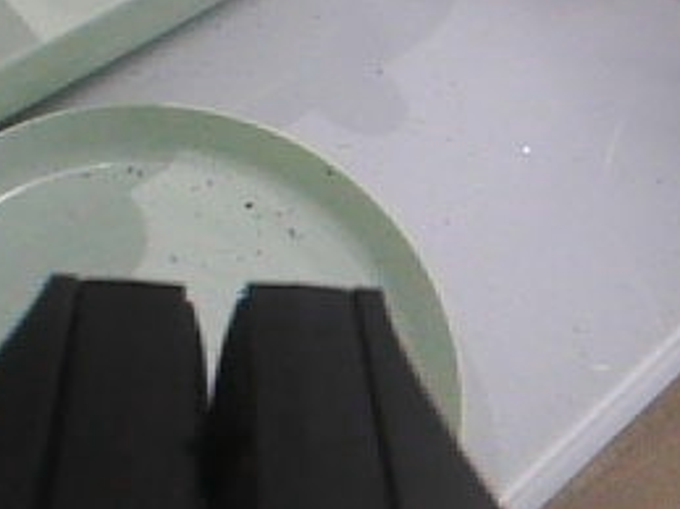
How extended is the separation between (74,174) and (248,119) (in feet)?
0.20

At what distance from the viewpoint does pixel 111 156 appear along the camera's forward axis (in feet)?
1.41

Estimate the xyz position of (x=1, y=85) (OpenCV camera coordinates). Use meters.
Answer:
(-0.104, -0.051, 0.386)

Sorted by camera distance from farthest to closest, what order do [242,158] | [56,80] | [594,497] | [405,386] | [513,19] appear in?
[594,497], [513,19], [242,158], [56,80], [405,386]

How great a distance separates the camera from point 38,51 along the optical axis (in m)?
0.39

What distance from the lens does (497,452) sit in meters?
0.41

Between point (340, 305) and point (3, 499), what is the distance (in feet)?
0.13

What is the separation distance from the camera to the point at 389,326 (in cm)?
11.1

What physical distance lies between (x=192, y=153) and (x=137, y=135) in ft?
0.07

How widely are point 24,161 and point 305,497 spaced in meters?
0.35

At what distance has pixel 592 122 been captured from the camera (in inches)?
19.27

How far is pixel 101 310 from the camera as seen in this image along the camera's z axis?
109 mm

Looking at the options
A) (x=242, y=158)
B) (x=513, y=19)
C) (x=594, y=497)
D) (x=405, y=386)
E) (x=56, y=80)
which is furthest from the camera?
(x=594, y=497)

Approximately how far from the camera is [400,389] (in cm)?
10.2

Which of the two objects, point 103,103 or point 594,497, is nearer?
point 103,103

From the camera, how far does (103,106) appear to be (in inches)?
16.58

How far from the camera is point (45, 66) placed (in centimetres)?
39.6

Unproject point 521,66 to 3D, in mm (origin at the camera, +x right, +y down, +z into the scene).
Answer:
(69, -72, 496)

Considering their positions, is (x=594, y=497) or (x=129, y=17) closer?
(x=129, y=17)

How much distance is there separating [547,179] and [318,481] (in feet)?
1.29

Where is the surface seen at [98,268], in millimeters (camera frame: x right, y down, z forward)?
(-77, 5, 412)

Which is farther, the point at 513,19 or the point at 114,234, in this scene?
the point at 513,19
